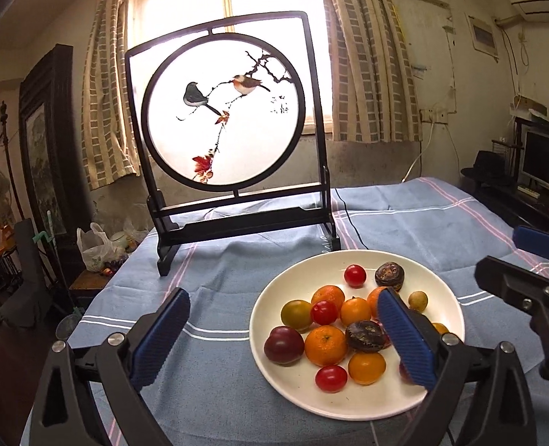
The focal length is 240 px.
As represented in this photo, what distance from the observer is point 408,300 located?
251mm

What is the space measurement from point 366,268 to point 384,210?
0.256 meters

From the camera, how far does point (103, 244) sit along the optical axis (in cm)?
93.9

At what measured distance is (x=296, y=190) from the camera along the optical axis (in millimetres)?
435

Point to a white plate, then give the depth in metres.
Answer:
[286,387], 0.179 metres

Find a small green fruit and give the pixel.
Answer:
[418,301]

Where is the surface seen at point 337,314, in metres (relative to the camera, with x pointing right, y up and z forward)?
(0.069, -0.102, 0.241)

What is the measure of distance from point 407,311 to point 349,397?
0.157m

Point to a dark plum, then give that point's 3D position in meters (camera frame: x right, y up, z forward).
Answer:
(284, 345), at (0.009, -0.120, 0.209)

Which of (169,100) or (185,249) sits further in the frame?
(185,249)

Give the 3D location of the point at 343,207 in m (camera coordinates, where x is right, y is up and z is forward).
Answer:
(0.169, 0.037, 0.560)

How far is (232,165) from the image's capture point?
1.357 feet

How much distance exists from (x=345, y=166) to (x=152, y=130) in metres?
0.939

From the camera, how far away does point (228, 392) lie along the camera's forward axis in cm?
19.8

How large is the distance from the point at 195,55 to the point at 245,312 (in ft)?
1.416

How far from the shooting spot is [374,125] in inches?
33.04

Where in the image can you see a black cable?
[349, 218]

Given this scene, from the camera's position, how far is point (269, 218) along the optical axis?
45.8 centimetres

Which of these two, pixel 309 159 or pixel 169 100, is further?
pixel 309 159

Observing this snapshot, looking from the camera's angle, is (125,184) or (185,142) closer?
(185,142)

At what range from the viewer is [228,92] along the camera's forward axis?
1.173 ft
